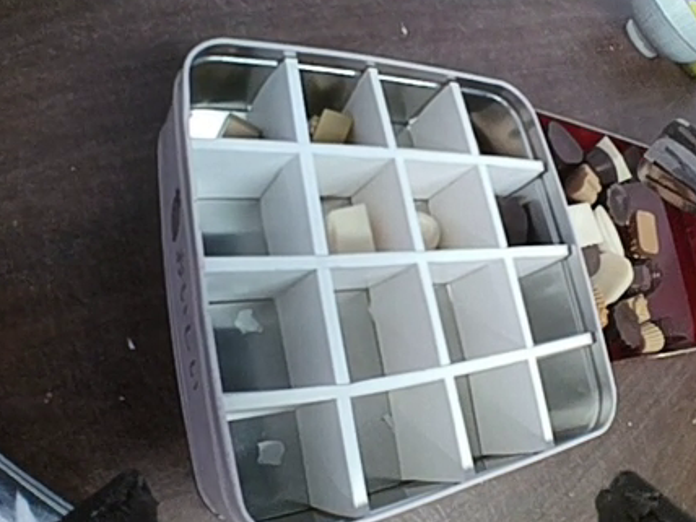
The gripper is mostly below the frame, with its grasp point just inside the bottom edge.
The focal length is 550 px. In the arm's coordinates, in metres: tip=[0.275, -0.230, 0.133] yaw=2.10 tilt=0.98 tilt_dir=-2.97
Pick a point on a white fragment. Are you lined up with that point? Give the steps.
White fragment: at (270, 449)
Where the gripper would land, going straight down: (226, 486)
Offset right in the image ≈ 0.016 m
Offset up in the image ≈ 0.016 m
Image right, in the arm's axes = (cos(yaw), sin(yaw)) = (cos(2.10), sin(2.10)) = (-0.505, 0.863)
Image up, in the arm's axes = (-sin(yaw), cos(yaw)) = (-0.863, -0.505)
Move = offset right · image right + offset up · image up = 0.016 · (-0.505, 0.863) + 0.016 · (-0.863, -0.505) = (-0.022, 0.006) m
Goal = tip + move = (0.275, -0.230) + (-0.022, 0.006) = (0.253, -0.224) m
Distance to move = √((-0.022)² + 0.006²) = 0.023 m
Lined up (within 0.02 m)? 0.023 ≥ 0.02, so no
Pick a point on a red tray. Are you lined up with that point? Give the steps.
Red tray: at (690, 298)
Where the gripper would land, going straight down: (226, 486)
Offset right in the image ≈ 0.356 m
Offset up in the image ≈ 0.132 m
Image right, in the arm's axes = (cos(yaw), sin(yaw)) = (cos(2.10), sin(2.10)) = (-0.505, 0.863)
Image up, in the arm's axes = (-sin(yaw), cos(yaw)) = (-0.863, -0.505)
Move = offset right · image right + offset up · image up = 0.356 · (-0.505, 0.863) + 0.132 · (-0.863, -0.505) = (-0.294, 0.241) m
Goal = tip + move = (0.275, -0.230) + (-0.294, 0.241) = (-0.019, 0.011) m
Distance to move = √((-0.294)² + 0.241²) = 0.380 m
Lined up (within 0.02 m)? 0.380 ≥ 0.02, so no
